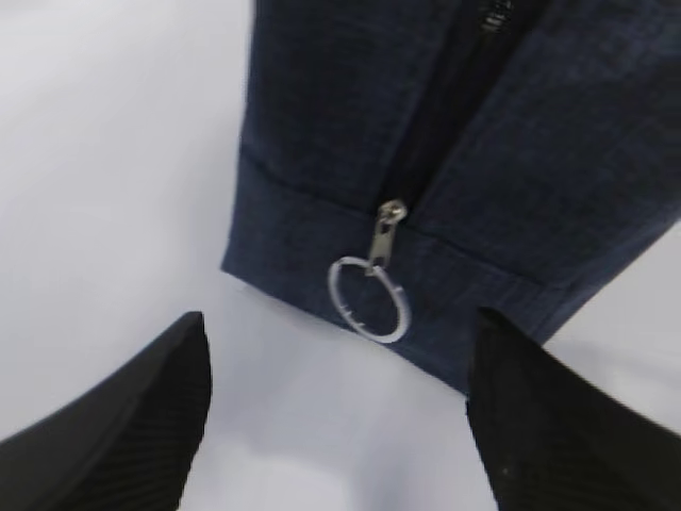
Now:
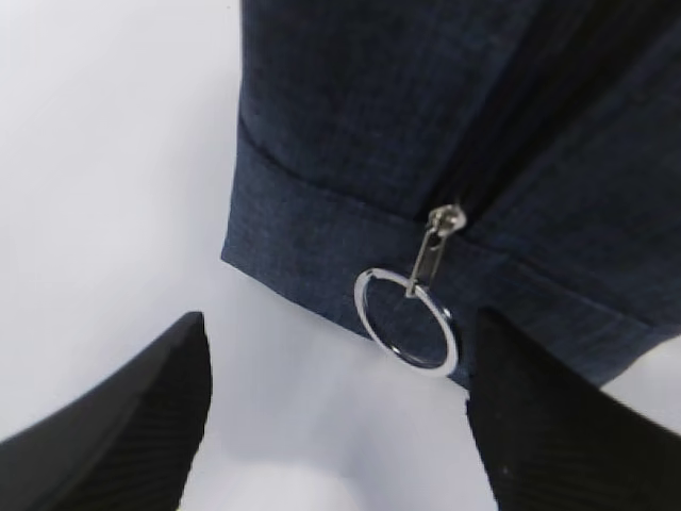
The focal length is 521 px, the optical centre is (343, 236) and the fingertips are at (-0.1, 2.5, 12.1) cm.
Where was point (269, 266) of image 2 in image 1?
[262, 266]
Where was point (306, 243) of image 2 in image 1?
[291, 240]
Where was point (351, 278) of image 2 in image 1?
[325, 268]
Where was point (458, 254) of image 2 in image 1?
[402, 240]
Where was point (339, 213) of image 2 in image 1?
[316, 212]
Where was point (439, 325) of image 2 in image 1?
[390, 296]
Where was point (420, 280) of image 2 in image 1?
[376, 262]
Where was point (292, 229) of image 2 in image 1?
[280, 229]
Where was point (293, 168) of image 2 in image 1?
[282, 178]
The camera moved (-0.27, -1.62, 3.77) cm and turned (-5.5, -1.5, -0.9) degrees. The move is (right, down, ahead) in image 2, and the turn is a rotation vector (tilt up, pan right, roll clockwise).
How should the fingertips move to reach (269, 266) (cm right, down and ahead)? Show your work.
Same point in image 1: (262, 266)
Lens distortion: small
Without the rotation = (262, 266) rotated by (5.5, 1.5, 0.9) degrees = (276, 215)
Disparity in y = 215 - 266 = -51 px
Pixels from centre = 215 - 236 = -21 px
Depth = (focal length * move down - pixels from centre * move ahead) / disparity = (521 * (-1.62) - (-21) * 3.77) / (-51) = (-844.02 - (-79.17)) / (-51) = -764.85 / (-51) = 15.0 cm
Right of the camera = (x - centre x) * depth / focal length = (269 - 343) * 15.0 / 521 = -2.1 cm
Down from the camera = (y - centre y) * depth / focal length = (266 - 236) * 15.0 / 521 = 0.9 cm
From the fingertips = (right, down, depth) - fingertips = (-2.1, 0.9, 15.0) - (-0.1, 2.5, 12.1) = (-2.0, -1.6, 2.9) cm
Would the fingertips close on that exact spot? no
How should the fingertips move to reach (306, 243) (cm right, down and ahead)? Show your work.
Same point in image 1: (291, 240)
Lens distortion: small
Without the rotation = (291, 240) rotated by (5.5, 1.5, 0.9) degrees = (305, 189)
Disparity in y = 189 - 243 = -54 px
Pixels from centre = 189 - 236 = -47 px
Depth = (focal length * move down - pixels from centre * move ahead) / disparity = (521 * (-1.62) - (-47) * 3.77) / (-54) = (-844.02 - (-177.19)) / (-54) = -666.83 / (-54) = 12.3 cm
Right of the camera = (x - centre x) * depth / focal length = (306 - 343) * 12.3 / 521 = -0.9 cm
Down from the camera = (y - centre y) * depth / focal length = (243 - 236) * 12.3 / 521 = 0.2 cm
From the fingertips = (right, down, depth) - fingertips = (-0.9, 0.2, 12.3) - (-0.1, 2.5, 12.1) = (-0.8, -2.3, 0.2) cm
Would the fingertips close on that exact spot? no
